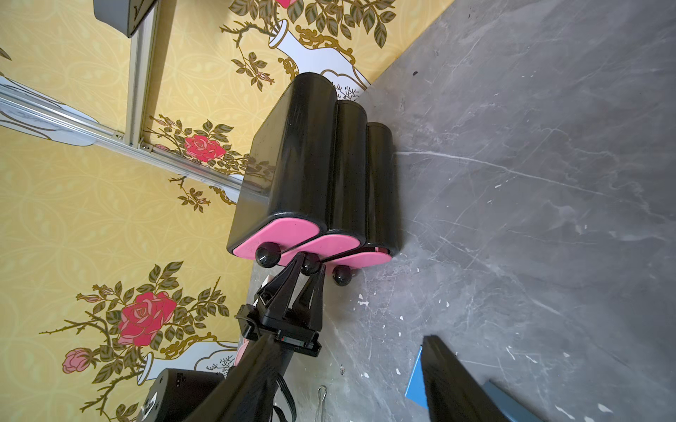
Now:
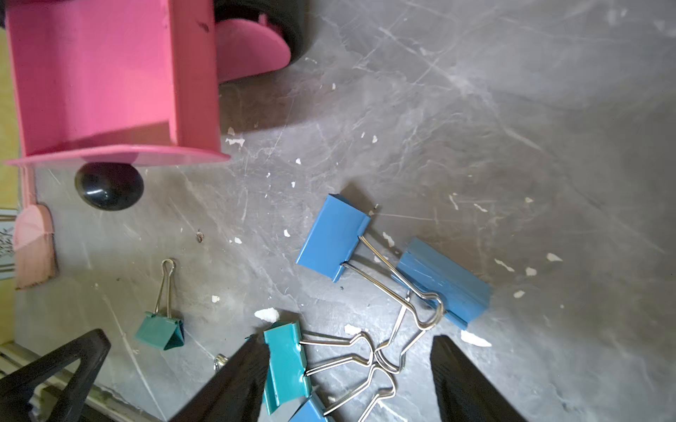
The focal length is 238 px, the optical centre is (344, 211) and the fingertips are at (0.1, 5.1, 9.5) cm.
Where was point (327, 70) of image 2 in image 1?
[413, 260]
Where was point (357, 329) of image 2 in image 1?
out of view
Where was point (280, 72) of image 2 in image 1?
[386, 262]
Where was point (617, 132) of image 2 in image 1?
[613, 304]
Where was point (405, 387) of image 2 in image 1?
out of view
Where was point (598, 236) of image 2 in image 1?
[635, 391]
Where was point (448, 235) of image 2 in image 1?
[513, 381]
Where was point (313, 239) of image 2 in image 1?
[414, 378]
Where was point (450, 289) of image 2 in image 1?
out of view
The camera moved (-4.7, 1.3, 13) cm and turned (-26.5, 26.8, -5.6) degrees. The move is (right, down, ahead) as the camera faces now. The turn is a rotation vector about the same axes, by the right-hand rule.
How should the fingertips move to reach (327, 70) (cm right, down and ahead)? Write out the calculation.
Same point in image 1: (413, 260)
Lens distortion: small, but non-square pixels can throw off triangulation
Estimated depth ≈ 18.4 cm
Right of the camera ≈ -1.3 cm
Down from the camera ≈ -10.2 cm
From the fingertips = (right, down, depth) - fingertips = (-1.3, -10.2, 18.4) - (0.1, 5.1, 9.5) = (-1.4, -15.3, 8.9) cm
Would closing now pinch that exact spot? no
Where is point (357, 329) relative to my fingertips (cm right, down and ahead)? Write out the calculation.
Same point in image 1: out of view, so can't triangulate
Estimated depth ≈ 17.4 cm
Right of the camera ≈ 0.9 cm
Down from the camera ≈ 8.0 cm
From the fingertips = (right, down, depth) - fingertips = (0.9, 8.0, 17.4) - (0.1, 5.1, 9.5) = (0.8, 2.9, 7.9) cm
Would closing now pinch that exact spot? no
